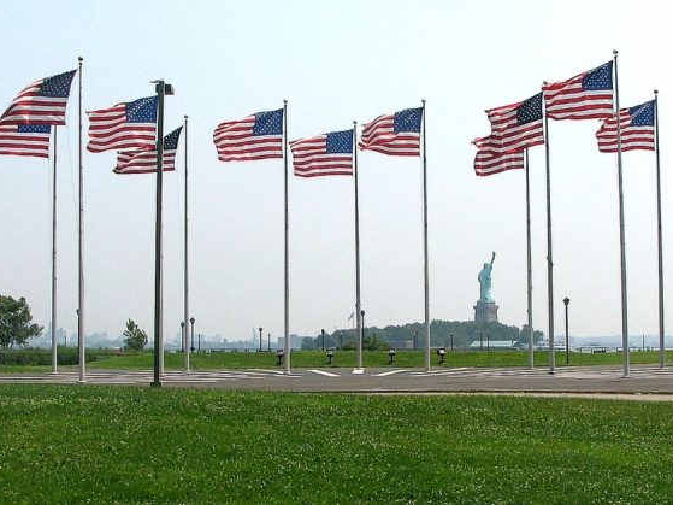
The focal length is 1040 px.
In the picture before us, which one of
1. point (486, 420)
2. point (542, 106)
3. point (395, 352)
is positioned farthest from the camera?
point (395, 352)

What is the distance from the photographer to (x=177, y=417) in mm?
16512

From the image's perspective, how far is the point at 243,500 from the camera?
39.2ft

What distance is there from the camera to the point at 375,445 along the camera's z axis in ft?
47.9

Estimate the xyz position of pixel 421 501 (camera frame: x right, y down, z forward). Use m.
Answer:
(0.98, 2.86, 11.98)

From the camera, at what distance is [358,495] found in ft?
40.0

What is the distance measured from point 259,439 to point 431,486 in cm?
333

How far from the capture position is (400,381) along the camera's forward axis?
30.3 meters

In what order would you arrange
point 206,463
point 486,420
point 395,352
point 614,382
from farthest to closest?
point 395,352
point 614,382
point 486,420
point 206,463

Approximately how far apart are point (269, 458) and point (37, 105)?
1872cm

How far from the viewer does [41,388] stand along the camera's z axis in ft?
70.0

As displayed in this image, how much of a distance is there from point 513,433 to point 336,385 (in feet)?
40.5

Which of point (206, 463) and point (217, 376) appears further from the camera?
point (217, 376)

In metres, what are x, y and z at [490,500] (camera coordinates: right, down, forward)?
(1.75, 2.82, 11.88)

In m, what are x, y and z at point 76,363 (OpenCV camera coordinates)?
(-14.24, 6.06, 56.80)

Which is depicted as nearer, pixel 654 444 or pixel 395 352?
pixel 654 444

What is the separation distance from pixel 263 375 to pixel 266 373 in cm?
232

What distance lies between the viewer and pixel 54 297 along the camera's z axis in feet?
115

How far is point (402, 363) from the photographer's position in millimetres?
48956

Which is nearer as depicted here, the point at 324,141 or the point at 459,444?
the point at 459,444

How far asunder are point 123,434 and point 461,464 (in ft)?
16.0

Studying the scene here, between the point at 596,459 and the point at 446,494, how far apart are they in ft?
9.08

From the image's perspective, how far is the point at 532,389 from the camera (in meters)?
25.6
